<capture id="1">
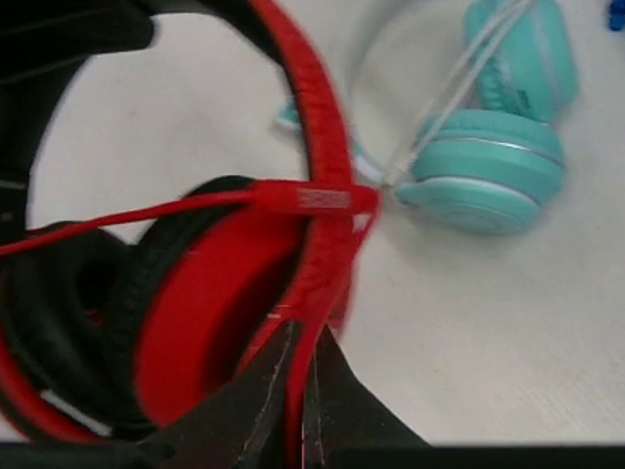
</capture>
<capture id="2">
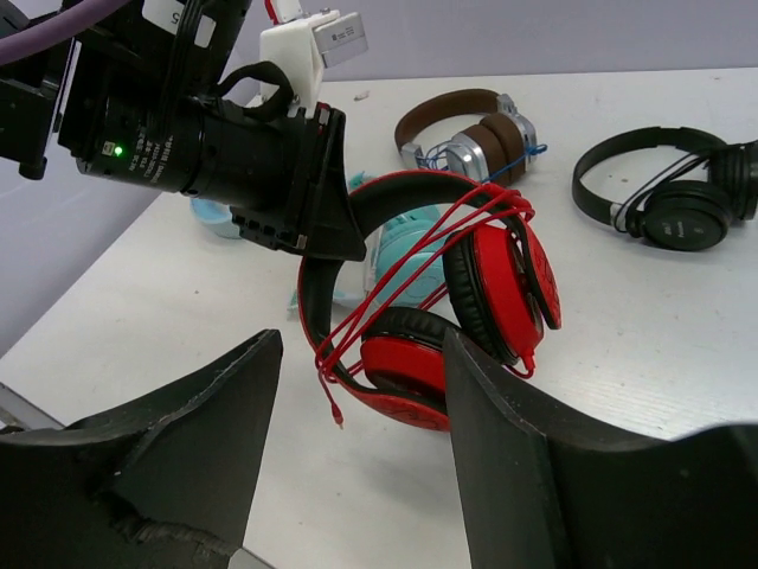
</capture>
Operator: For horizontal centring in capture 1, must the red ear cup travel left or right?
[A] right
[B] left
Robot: [A]
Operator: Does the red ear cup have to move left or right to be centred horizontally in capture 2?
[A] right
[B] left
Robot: [B]
